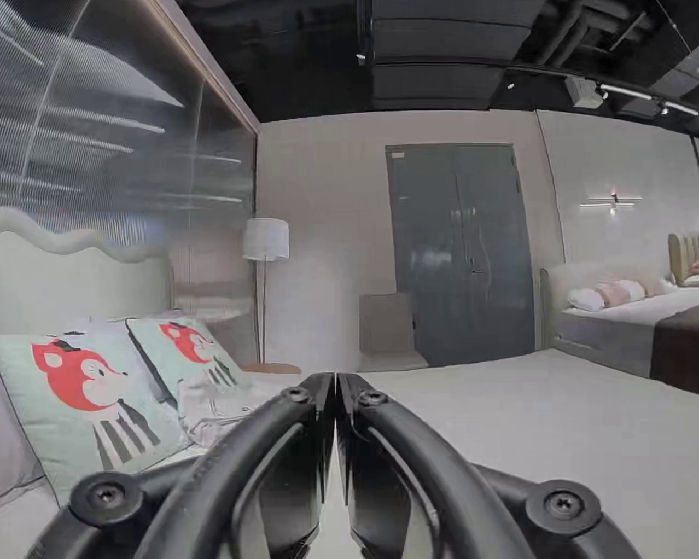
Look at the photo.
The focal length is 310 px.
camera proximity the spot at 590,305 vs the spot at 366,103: The spot at 590,305.
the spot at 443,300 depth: 2.95m.
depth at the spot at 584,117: 2.84m.
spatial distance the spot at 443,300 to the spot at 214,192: 2.29m.
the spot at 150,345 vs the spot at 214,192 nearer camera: The spot at 150,345.
